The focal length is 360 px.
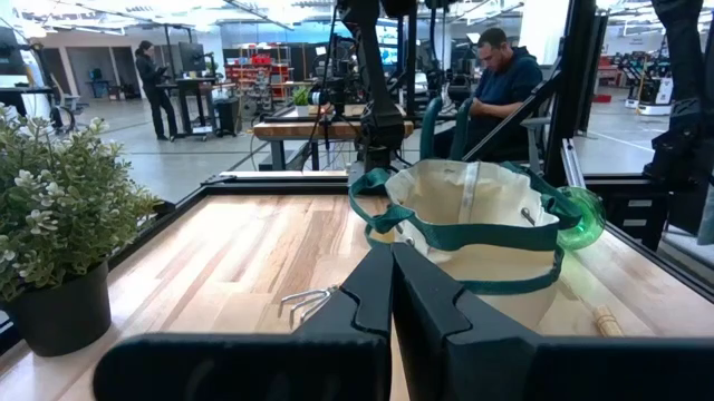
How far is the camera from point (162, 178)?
9.607 ft

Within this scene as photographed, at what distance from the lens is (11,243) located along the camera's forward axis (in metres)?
0.296

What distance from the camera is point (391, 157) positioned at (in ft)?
2.459

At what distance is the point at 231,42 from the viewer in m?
4.166

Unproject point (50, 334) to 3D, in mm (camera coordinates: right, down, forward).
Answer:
(-296, 126, 342)

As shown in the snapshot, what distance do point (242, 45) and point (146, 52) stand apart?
3.458 ft

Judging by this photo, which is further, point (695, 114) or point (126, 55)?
point (126, 55)

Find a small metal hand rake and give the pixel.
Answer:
[322,294]

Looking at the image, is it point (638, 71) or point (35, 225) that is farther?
point (638, 71)

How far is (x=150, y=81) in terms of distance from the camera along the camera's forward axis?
4.084 metres

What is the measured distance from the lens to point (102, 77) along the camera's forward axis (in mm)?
4211

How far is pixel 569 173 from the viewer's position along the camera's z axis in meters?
0.672

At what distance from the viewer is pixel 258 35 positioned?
4.126 meters

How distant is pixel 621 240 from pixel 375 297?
0.636 metres

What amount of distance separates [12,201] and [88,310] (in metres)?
0.128

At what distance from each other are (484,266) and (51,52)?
17.182 ft

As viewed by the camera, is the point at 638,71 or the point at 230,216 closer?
the point at 230,216

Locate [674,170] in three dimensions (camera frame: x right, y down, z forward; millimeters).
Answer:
(682, -70, 772)
